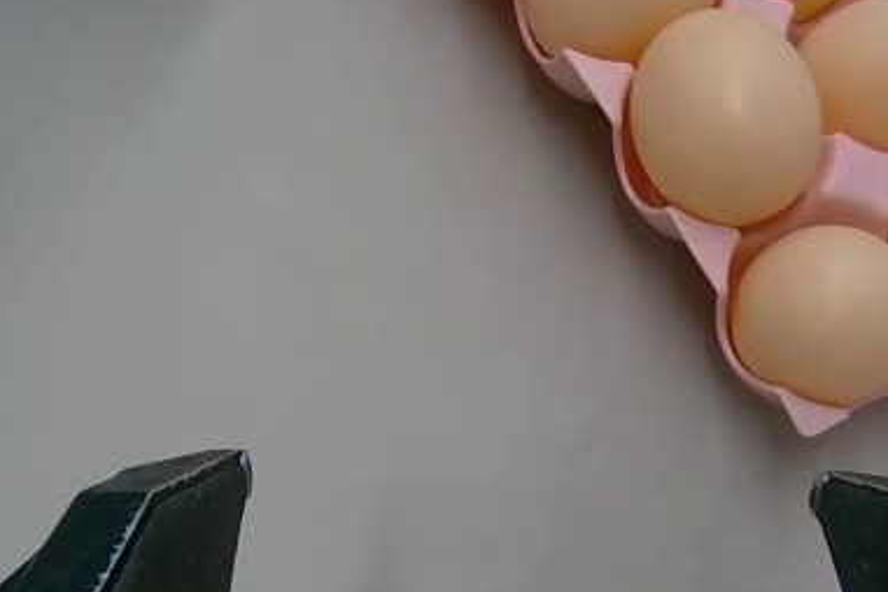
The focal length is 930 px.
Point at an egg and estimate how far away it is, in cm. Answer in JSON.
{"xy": [726, 117], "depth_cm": 19.2}
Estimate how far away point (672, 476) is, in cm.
21.1
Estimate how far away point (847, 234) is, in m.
0.19
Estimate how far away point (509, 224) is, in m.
0.23
